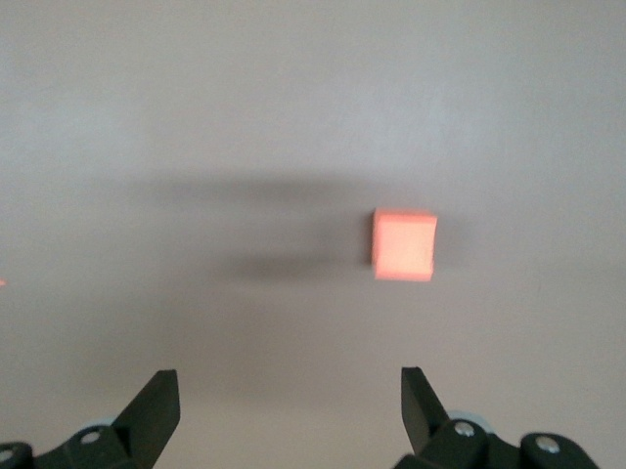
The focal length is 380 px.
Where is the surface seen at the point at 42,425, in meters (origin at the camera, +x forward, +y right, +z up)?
(0.553, -0.402, -0.280)

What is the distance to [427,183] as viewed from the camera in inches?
17.24

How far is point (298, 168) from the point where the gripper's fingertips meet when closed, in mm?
315

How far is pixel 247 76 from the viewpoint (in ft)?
1.41

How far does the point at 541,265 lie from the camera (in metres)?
0.45

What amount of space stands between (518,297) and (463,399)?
15.2 cm

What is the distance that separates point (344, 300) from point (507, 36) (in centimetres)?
34.6

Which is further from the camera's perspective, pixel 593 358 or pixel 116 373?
pixel 116 373

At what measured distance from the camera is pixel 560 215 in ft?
1.42

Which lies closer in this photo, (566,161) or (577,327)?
(566,161)

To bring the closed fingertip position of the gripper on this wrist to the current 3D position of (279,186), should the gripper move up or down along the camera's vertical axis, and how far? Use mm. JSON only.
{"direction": "up", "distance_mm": 119}

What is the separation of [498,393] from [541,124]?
0.33 m

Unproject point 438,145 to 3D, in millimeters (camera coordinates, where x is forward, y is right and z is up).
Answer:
(428, 140, 103)

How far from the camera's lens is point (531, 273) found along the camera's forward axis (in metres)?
0.45

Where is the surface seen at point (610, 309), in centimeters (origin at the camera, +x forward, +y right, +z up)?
(44.9, 35.4, -8.8)

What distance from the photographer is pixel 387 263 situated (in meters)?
0.41

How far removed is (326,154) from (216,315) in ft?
0.82

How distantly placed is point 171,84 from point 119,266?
0.784 ft

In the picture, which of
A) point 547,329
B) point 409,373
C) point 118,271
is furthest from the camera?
point 118,271

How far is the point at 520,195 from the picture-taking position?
1.416 feet

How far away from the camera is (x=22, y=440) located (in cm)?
55.8

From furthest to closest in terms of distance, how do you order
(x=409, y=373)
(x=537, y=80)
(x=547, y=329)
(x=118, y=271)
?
1. (x=118, y=271)
2. (x=547, y=329)
3. (x=537, y=80)
4. (x=409, y=373)

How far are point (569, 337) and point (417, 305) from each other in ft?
0.63

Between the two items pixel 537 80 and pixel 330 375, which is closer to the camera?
pixel 537 80

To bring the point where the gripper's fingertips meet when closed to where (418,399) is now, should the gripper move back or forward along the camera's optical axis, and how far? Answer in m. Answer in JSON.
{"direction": "back", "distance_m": 0.041}

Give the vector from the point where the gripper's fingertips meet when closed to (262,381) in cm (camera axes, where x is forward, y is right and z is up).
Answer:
(34.4, -6.0, -13.6)

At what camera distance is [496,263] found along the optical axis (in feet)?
1.48
